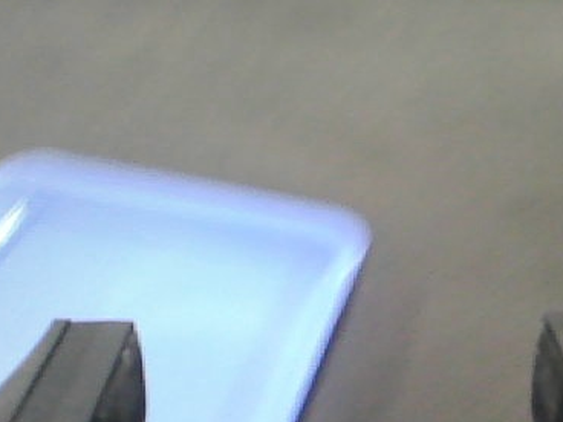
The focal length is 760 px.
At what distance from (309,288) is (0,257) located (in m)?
0.250

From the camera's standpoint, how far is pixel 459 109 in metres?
0.685

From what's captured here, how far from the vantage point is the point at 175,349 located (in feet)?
1.698

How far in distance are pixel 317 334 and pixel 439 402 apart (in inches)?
3.41

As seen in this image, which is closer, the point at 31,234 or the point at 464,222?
the point at 464,222

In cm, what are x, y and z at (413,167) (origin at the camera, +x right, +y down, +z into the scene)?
(11.2, -3.7, 63.2)

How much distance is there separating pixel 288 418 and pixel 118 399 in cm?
35.7

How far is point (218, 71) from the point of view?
0.795 meters

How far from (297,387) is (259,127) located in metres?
0.310

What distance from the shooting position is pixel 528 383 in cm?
46.2

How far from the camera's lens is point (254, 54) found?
0.810 meters

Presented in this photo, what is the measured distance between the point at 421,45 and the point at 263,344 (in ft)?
1.337

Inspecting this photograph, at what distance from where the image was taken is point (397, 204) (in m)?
0.600

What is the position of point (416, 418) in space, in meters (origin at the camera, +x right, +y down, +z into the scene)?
(0.081, 0.123, 0.457)

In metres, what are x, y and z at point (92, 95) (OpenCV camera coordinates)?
(-0.198, -0.122, 0.803)

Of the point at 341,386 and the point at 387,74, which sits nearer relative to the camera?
the point at 341,386

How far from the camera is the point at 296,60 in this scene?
31.00 inches

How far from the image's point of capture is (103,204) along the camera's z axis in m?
0.629

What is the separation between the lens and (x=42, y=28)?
936 mm

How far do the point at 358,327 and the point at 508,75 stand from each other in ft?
1.098

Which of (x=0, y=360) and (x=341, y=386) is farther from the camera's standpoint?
(x=0, y=360)

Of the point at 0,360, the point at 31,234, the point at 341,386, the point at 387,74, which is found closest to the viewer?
the point at 341,386

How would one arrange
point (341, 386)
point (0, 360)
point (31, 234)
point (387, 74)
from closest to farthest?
point (341, 386), point (0, 360), point (31, 234), point (387, 74)
